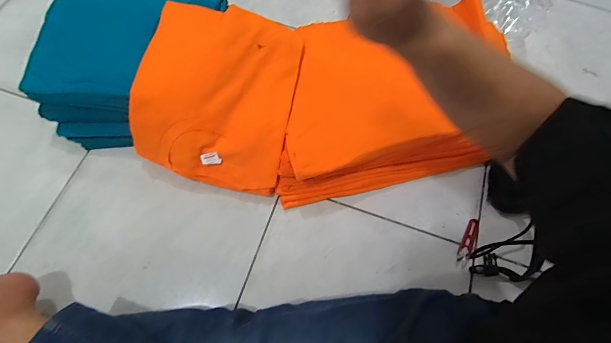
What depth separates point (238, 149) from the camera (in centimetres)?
60.5

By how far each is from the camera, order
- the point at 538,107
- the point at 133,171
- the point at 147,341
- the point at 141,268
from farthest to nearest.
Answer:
the point at 133,171
the point at 141,268
the point at 147,341
the point at 538,107

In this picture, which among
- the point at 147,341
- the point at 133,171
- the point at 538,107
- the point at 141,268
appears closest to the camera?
the point at 538,107

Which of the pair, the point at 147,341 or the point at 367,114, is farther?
the point at 367,114

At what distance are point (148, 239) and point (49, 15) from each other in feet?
1.533

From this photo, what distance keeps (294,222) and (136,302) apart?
0.308 metres

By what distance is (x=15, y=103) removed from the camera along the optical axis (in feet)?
2.241

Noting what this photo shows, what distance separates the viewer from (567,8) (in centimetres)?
81.5

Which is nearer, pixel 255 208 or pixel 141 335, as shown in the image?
pixel 141 335

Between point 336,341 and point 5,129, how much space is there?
77.0 centimetres

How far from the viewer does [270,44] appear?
0.592 m

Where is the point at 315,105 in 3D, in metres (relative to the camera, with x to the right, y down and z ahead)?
(0.020, -0.123, 0.598)

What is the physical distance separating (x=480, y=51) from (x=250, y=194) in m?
0.475

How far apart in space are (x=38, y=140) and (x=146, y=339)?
0.497 meters

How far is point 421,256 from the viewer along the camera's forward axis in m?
0.612

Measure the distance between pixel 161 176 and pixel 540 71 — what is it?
945 millimetres

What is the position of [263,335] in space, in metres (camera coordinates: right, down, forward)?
(-0.058, 0.227, 0.442)

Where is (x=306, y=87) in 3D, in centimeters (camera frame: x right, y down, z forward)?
(0.1, -15.8, 60.3)

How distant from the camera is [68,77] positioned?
0.568m

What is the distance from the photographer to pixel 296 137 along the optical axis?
583 mm

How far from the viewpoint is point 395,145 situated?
0.588 meters

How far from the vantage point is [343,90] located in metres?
0.587

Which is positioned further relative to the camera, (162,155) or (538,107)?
(162,155)
